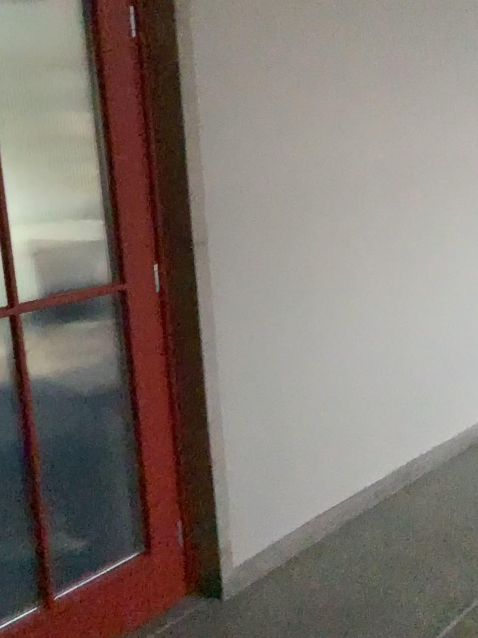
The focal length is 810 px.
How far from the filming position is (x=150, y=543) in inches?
103

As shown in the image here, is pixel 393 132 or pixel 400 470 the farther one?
pixel 400 470

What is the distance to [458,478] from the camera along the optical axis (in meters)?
3.55

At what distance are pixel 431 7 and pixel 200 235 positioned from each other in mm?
1717

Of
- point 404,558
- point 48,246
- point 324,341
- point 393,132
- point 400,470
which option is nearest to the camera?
point 48,246

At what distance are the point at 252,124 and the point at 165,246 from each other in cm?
54

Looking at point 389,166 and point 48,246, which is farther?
point 389,166

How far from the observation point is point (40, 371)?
2.68m

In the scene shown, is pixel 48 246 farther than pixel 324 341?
No

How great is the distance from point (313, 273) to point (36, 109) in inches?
50.0

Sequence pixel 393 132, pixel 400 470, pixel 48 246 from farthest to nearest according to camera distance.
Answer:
pixel 400 470, pixel 393 132, pixel 48 246

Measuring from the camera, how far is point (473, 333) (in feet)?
13.3

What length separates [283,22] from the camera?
9.13ft

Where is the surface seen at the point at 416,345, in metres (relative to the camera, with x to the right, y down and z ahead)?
(0.79, 0.12, 3.64)

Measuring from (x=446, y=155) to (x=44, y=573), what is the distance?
8.26ft

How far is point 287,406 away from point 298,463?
0.79 feet

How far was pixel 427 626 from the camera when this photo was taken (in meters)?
2.52

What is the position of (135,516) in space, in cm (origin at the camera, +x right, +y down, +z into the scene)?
(-33, 63, 260)

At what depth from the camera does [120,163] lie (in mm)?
2431

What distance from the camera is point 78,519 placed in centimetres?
295

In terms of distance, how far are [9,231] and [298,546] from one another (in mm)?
1633

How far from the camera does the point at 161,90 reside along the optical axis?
8.07 ft

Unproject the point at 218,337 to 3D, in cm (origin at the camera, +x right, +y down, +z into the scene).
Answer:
(-7, 6, 268)
